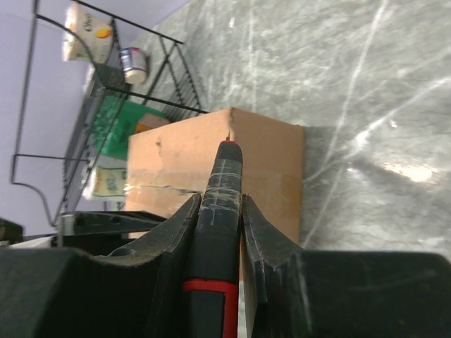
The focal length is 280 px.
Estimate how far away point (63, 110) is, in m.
0.77
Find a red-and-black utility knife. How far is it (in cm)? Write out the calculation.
Position in the image: (212, 270)
Endpoints: (193, 238), (239, 239)
Size in pixels = sqrt((239 - 193)^2 + (239 - 238)^2) = 46 px
Actual size ≈ 1.7 cm
Depth = focal length * actual size / size in pixels = 280 * 1.7 / 46 = 10.3 cm
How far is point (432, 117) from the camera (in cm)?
22.1
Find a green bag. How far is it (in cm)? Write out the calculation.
Position in the image: (115, 148)
Endpoints: (115, 158), (135, 102)
Size in pixels = sqrt((135 - 115)^2 + (158 - 102)^2) = 59 px
Actual size ≈ 10.9 cm
Depth = focal length * actual size / size in pixels = 280 * 10.9 / 59 = 51.7 cm
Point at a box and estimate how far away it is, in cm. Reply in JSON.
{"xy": [171, 156], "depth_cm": 32.7}
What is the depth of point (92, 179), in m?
0.60
